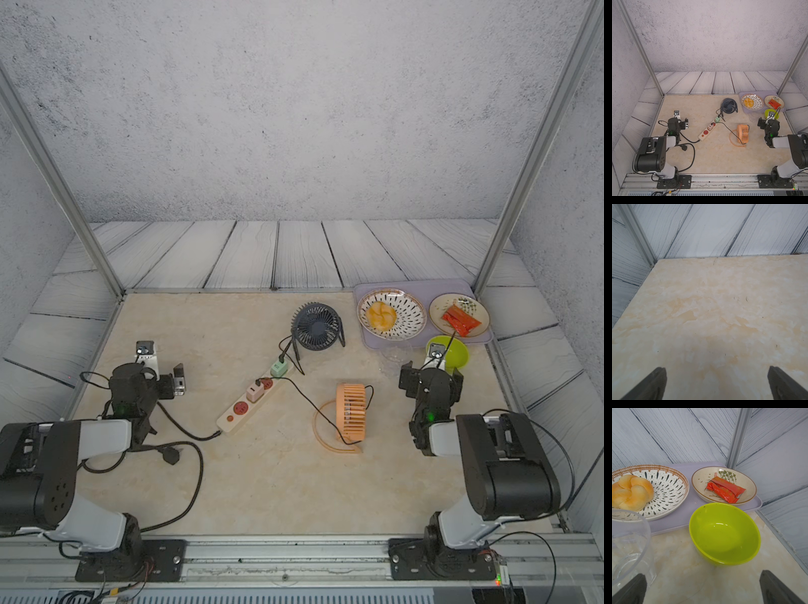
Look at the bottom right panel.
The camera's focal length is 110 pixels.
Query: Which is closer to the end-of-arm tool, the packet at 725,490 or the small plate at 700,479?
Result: The packet.
